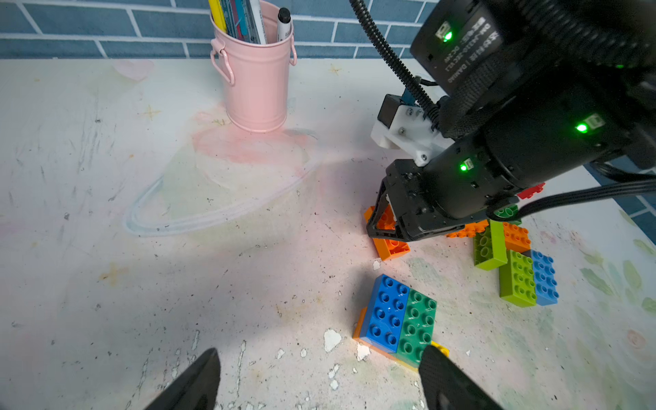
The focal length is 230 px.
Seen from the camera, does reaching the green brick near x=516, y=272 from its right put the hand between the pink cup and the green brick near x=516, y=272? No.
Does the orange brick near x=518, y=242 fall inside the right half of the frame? Yes.
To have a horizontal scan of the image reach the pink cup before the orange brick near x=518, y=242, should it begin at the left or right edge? Left.
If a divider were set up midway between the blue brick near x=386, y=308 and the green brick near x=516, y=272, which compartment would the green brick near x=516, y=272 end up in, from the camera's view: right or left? Right.
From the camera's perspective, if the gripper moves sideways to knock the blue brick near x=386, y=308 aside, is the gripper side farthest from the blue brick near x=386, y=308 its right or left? Left.
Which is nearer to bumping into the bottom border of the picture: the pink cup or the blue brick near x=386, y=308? The blue brick.
